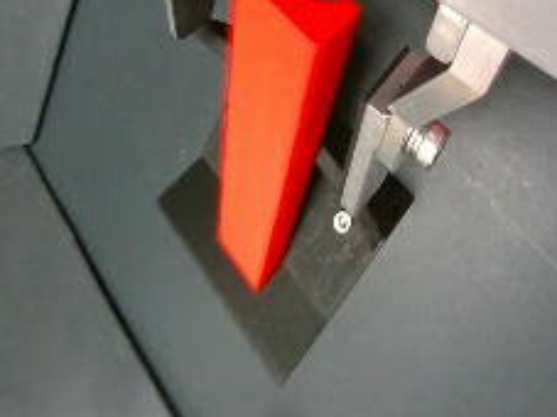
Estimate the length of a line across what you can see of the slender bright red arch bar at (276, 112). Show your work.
Real span ≈ 4.4 cm
Edge pixels: (226, 109), (327, 117)
Span in the image = √((327 − 226)² + (117 − 109)²) = 101 px
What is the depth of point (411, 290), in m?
0.21
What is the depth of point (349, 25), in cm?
12.0
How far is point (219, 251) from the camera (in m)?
0.25
